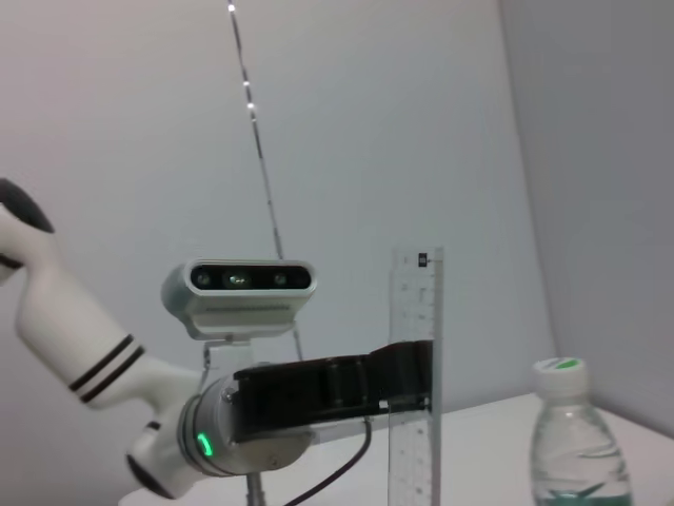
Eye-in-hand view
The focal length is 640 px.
From the bottle near (569, 443) to pixel (511, 98) it is 0.617 m.
The picture puts the bottle near (569, 443) at a depth of 0.392 m.
Pixel (595, 367) has a depth from the camera of 0.834 m.
Of pixel (108, 75) and pixel (514, 333), the camera is closer to pixel (108, 75).
The estimated depth of pixel (599, 374) from the camera is 0.829 m.
A string stretched from pixel (599, 374) to pixel (514, 333) would measure 0.131 m.
The distance separating pixel (175, 397) and pixel (108, 75) is roughly 0.498 m.
In this photo, of pixel (511, 98) and pixel (175, 397), the more distant one is pixel (511, 98).
